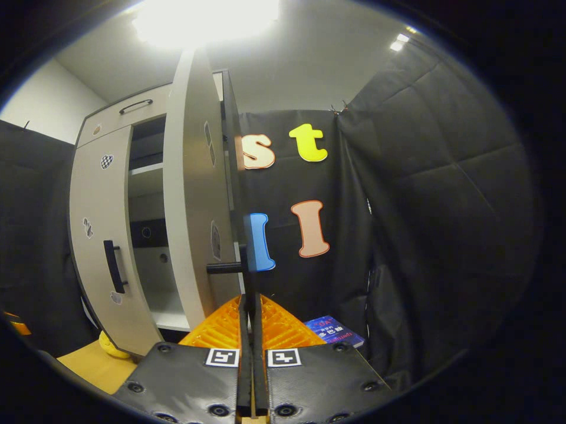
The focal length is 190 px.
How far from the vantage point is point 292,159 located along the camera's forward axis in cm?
91.2

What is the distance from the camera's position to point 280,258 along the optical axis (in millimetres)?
824

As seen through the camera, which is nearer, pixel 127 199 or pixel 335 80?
pixel 127 199

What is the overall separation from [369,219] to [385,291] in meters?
0.38

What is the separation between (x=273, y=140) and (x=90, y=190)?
83.4 cm

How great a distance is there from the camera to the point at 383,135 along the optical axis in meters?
0.68

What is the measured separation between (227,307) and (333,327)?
0.61m

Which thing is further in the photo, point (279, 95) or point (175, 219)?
point (279, 95)

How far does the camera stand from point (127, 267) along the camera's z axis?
0.27 meters

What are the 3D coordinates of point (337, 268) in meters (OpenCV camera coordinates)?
(0.280, 0.312, 0.892)

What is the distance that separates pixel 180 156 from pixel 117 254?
1.103ft

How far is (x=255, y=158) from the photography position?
0.85 metres

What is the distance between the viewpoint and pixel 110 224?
275 mm

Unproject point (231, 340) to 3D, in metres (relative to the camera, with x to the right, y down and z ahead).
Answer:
(-0.024, 0.077, 0.077)

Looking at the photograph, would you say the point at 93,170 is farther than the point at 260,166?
No

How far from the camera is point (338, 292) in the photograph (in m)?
0.87

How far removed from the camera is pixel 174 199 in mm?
114
